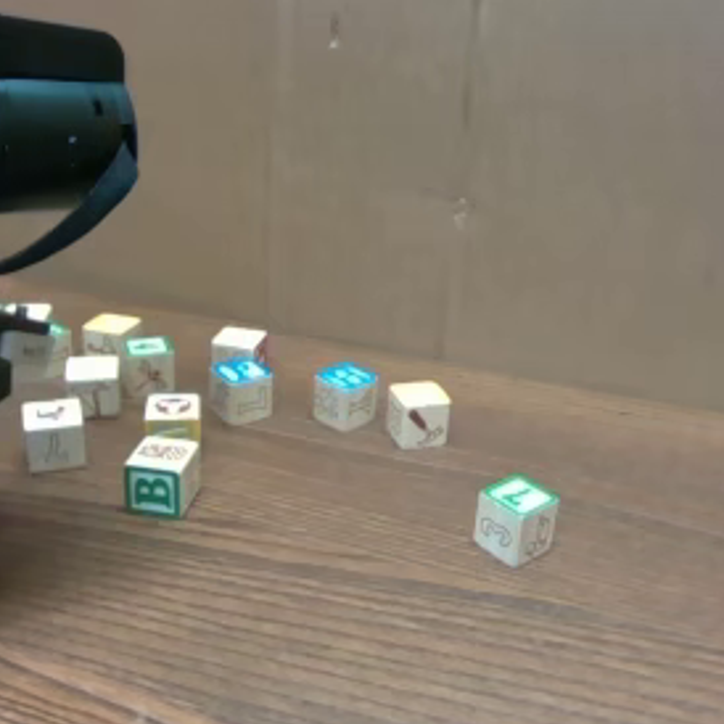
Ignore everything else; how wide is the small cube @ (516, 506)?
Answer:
Around 3.9 cm across.
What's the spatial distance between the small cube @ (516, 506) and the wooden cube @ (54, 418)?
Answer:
Looks like 25.5 cm.
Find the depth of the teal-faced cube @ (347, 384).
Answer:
The camera is 53.3 cm from the teal-faced cube @ (347, 384).
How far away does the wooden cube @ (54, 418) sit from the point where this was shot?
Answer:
The wooden cube @ (54, 418) sits about 47.2 cm away.
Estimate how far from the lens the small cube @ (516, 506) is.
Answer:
Around 41.8 cm.
